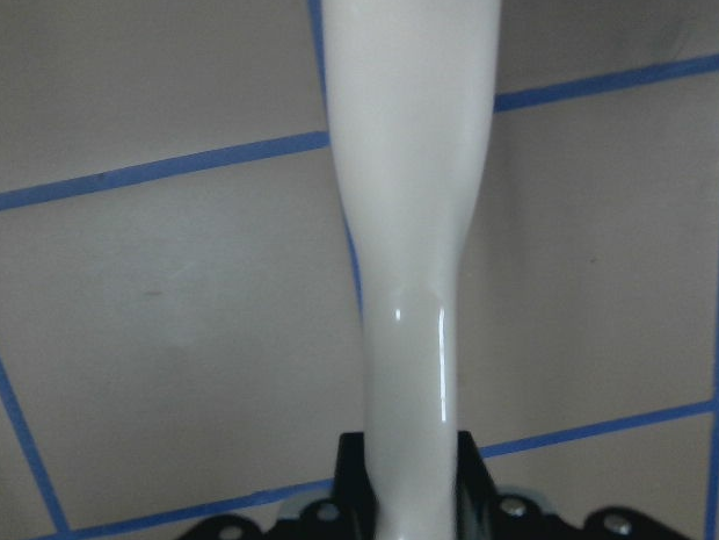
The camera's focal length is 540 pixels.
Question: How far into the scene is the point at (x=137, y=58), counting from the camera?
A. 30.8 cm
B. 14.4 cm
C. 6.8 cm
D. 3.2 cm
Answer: A

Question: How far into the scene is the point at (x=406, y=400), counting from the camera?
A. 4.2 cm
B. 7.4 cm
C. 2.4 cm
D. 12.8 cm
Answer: D

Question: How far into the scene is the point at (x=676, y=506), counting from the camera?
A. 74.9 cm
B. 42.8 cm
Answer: B

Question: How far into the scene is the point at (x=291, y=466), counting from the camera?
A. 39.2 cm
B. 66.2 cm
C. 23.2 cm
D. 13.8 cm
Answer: A

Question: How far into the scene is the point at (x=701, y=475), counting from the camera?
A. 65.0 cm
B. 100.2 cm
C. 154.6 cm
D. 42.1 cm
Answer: D

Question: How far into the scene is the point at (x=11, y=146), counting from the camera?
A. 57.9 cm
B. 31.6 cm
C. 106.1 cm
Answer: B

